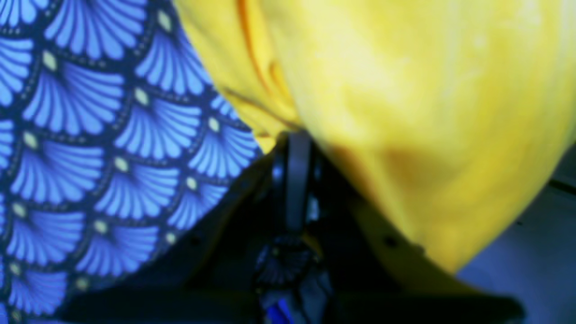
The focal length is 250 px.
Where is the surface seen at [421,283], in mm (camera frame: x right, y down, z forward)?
(28, 26, 54)

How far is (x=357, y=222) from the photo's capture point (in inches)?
2.76

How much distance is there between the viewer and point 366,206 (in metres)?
0.078

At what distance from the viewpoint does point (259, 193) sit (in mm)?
88

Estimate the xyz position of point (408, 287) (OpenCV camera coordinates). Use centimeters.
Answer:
(2.5, 2.6, 5.2)

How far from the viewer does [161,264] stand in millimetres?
57

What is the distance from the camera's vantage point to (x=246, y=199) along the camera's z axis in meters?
0.082

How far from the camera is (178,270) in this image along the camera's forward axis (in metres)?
0.055

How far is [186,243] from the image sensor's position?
0.064 metres

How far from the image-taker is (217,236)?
0.216 feet

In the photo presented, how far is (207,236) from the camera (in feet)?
0.216

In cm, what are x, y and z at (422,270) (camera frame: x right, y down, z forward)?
(3.1, 2.5, 5.7)

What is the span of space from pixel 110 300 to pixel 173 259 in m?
0.017
